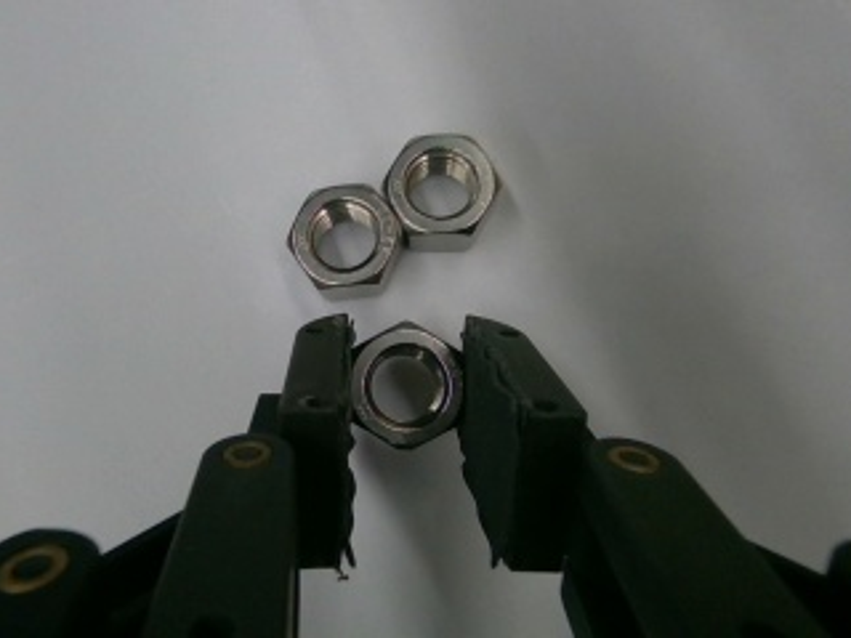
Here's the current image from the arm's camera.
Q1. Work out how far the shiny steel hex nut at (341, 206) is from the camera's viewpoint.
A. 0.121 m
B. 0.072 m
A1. A

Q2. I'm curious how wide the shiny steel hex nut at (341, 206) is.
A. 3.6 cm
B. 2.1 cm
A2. B

